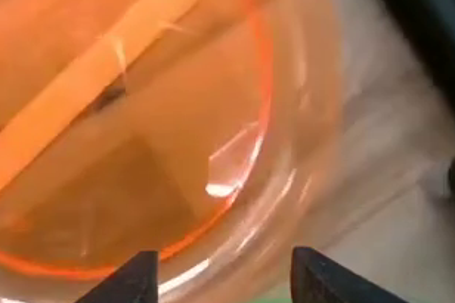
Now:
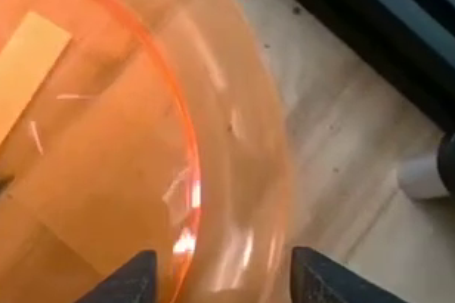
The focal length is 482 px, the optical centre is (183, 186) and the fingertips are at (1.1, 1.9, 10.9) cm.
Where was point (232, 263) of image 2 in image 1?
[268, 202]
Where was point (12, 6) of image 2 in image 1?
out of view
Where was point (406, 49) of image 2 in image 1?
out of view
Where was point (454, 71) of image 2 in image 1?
out of view
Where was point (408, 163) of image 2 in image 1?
[436, 163]
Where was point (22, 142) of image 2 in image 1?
[142, 68]
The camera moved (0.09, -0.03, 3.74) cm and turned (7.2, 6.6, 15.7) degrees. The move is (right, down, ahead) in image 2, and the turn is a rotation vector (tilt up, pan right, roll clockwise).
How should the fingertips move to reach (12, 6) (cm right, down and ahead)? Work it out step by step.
Match in image 1: out of view, so can't triangulate
Estimated depth ≈ 12.1 cm
Right of the camera = (x − centre x) × depth / focal length = (12 − 183) × 12.1 / 482 = -4.3 cm
Down from the camera = (y − centre y) × depth / focal length = (6 − 186) × 12.1 / 482 = -4.5 cm
From the fingertips = (right, down, depth) − fingertips = (-4.3, -4.5, 12.1) − (1.1, 1.9, 10.9) = (-5.4, -6.4, 1.2) cm
Would closing now pinch that exact spot? no
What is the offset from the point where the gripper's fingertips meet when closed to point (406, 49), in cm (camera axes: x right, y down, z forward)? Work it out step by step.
Match in image 1: out of view, so can't triangulate
Estimated depth ≈ 11.8 cm
Right of the camera = (x − centre x) × depth / focal length = (406 − 183) × 11.8 / 482 = 5.5 cm
Down from the camera = (y − centre y) × depth / focal length = (49 − 186) × 11.8 / 482 = -3.4 cm
From the fingertips = (right, down, depth) − fingertips = (5.5, -3.4, 11.8) − (1.1, 1.9, 10.9) = (4.4, -5.3, 0.9) cm
Would closing now pinch that exact spot? no
